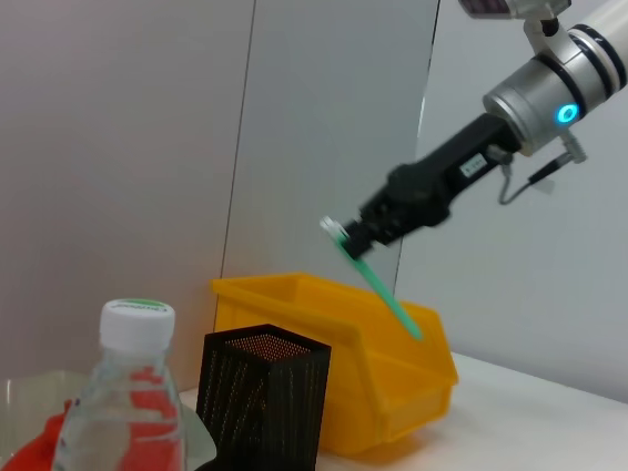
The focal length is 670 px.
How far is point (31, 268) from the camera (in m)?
0.527
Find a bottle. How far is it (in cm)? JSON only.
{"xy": [122, 439], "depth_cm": 30.4}
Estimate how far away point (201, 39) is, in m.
0.627
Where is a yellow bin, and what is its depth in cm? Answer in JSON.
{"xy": [391, 380], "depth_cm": 69.5}
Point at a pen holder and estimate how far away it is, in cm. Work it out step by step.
Pixel: (264, 372)
Endpoints: (198, 402), (321, 417)
Size in pixels = √((321 - 198)² + (417 - 402)²) = 124 px
Real size ≈ 9.6 cm
Distance = focal length × real size / size in pixels = 670 × 9.6 / 124 = 51.9 cm
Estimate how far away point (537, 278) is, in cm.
97.7
